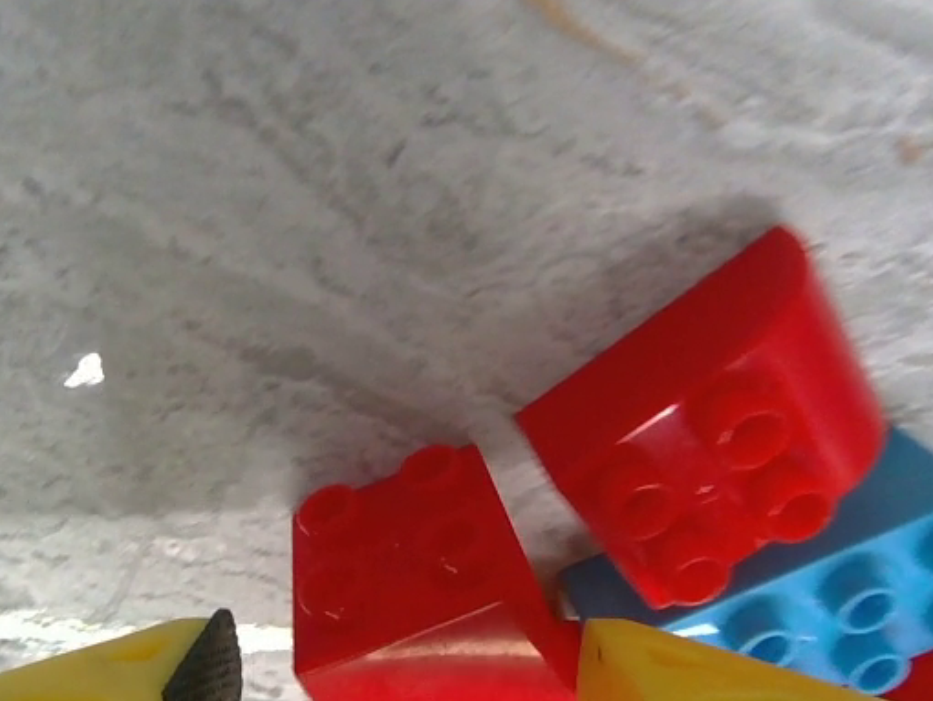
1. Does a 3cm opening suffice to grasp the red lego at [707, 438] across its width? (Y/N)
N.
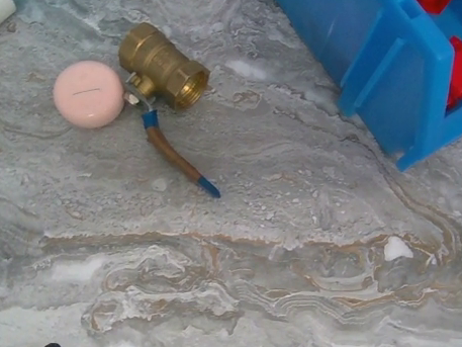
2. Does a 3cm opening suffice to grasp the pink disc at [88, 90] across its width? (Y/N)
N.
